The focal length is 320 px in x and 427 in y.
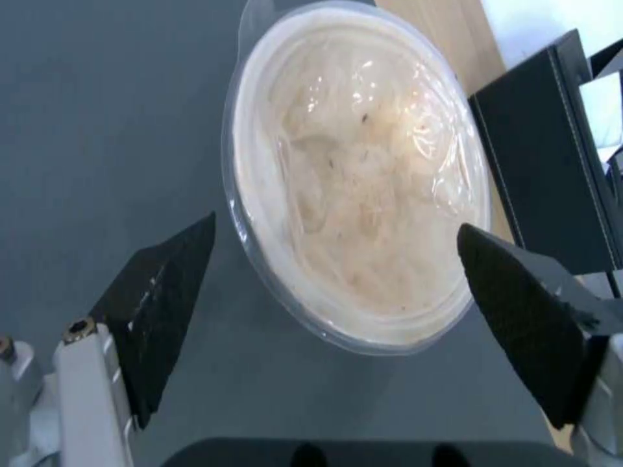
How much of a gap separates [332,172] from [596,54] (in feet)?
1.482

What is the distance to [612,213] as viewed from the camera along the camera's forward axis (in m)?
0.353

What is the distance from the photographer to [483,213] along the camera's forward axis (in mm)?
236

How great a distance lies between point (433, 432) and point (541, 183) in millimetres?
252

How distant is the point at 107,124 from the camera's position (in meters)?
0.172

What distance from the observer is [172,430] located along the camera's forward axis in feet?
0.545

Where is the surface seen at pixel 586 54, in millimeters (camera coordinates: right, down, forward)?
(383, -187, 434)

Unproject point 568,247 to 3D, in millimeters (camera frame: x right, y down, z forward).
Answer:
(298, 11, 360)

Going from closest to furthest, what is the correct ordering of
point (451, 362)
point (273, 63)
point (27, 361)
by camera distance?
point (27, 361)
point (273, 63)
point (451, 362)

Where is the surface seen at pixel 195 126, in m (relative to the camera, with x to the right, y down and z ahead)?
(-0.072, -0.051, 0.199)

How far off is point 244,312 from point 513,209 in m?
0.359

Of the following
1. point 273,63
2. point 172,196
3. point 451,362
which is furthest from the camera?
point 451,362

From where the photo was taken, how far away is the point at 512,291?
9.7cm

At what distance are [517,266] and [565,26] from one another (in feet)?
1.648

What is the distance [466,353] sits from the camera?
31.3 cm

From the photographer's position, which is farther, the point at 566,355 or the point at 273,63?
the point at 273,63

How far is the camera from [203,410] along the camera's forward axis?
0.576 ft

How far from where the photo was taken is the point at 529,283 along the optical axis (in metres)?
0.090

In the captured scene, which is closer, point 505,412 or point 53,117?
point 53,117

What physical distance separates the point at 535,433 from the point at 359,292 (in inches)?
13.20

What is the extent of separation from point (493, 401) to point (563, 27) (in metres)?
0.398

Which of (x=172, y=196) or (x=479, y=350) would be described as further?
(x=479, y=350)

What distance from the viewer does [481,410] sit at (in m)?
0.315
